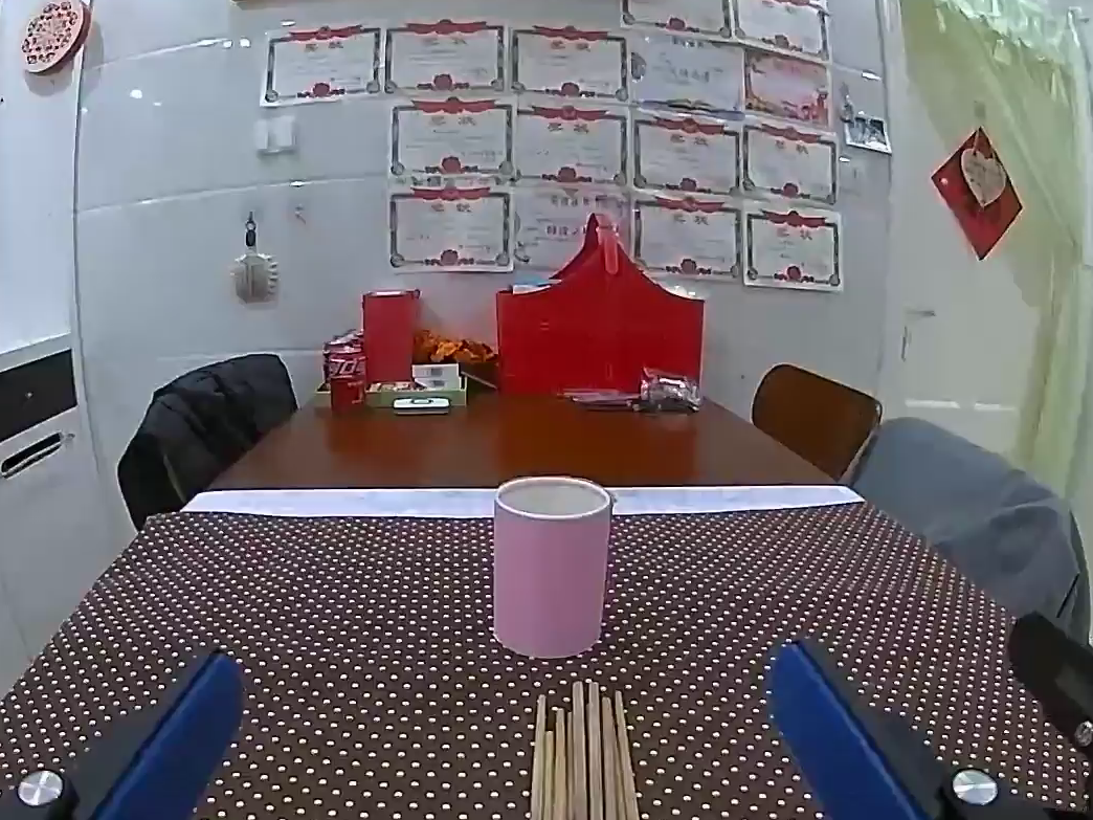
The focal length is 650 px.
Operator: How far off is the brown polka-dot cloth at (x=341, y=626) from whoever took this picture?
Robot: Around 440 millimetres
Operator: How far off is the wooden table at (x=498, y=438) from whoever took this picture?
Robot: Around 904 millimetres
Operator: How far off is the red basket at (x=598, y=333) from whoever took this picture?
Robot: Around 1155 millimetres
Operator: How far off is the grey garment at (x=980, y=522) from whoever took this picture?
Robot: Around 531 millimetres
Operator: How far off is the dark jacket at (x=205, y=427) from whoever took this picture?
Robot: Around 865 millimetres
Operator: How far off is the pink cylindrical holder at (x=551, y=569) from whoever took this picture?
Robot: Around 394 millimetres
